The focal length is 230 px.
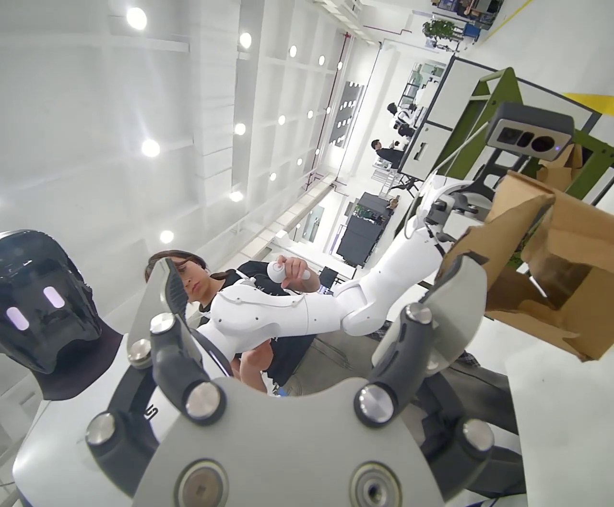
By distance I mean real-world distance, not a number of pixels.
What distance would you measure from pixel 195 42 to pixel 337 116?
3.48 meters

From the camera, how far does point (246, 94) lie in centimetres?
399.0

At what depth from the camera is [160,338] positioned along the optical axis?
0.230 ft

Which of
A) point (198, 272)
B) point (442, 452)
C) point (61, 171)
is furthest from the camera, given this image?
point (61, 171)

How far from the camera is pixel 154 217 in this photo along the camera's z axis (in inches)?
143.57

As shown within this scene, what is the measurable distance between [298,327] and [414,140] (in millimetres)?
1218

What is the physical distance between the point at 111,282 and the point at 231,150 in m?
3.00

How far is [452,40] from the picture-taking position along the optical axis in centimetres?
315.0

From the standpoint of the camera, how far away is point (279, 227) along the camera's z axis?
18.915 ft

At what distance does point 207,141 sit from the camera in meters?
3.82

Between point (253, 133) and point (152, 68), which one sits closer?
point (152, 68)

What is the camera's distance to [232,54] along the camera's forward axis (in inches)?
138.19

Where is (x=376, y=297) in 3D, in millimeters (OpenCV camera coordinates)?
(148, 116, 467)

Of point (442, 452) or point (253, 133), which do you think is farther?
point (253, 133)

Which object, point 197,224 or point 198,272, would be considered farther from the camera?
point 197,224

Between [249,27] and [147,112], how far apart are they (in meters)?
2.23

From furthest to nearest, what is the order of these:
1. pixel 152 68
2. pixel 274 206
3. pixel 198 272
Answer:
pixel 274 206 → pixel 152 68 → pixel 198 272

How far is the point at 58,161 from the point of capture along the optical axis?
2.37 metres

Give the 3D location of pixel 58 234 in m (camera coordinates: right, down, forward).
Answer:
(-3.077, -0.086, 2.618)

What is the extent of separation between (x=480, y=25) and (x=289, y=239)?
16.585 feet

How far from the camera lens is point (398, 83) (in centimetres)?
430.7

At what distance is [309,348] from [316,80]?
590.7cm

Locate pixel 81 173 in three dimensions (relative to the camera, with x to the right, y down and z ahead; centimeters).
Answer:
(-273.2, -83.8, 260.5)
